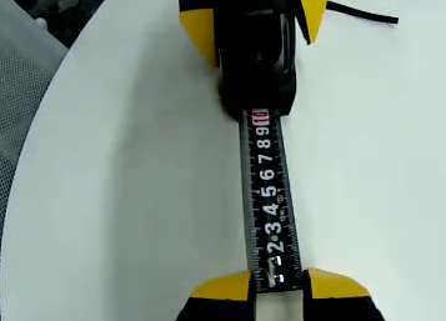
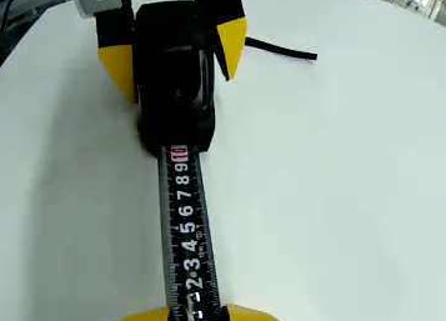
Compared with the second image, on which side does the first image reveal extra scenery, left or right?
Left.
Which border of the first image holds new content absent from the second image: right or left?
Left.
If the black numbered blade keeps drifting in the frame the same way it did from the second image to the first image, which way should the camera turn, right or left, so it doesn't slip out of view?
Right.
